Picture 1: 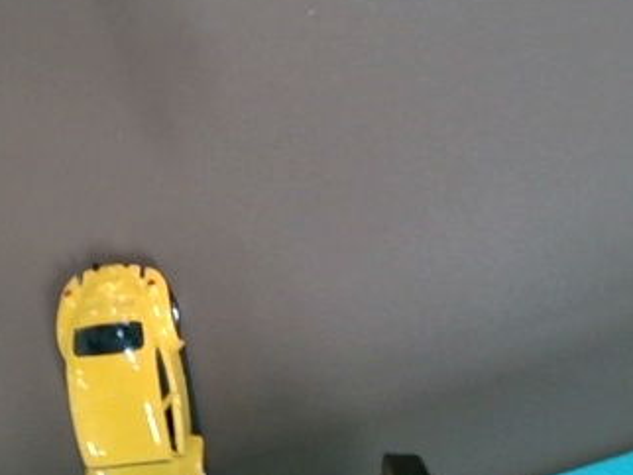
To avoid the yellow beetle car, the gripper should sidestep right.
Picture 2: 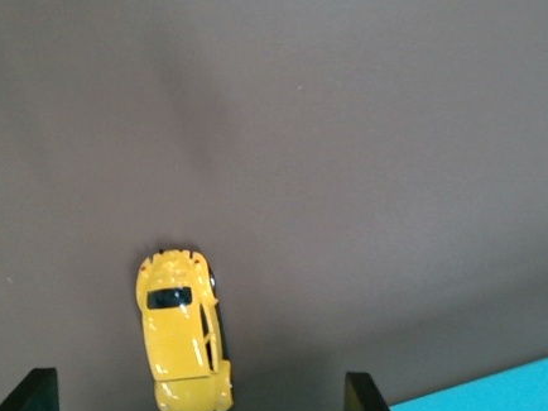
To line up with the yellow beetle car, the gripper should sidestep left.
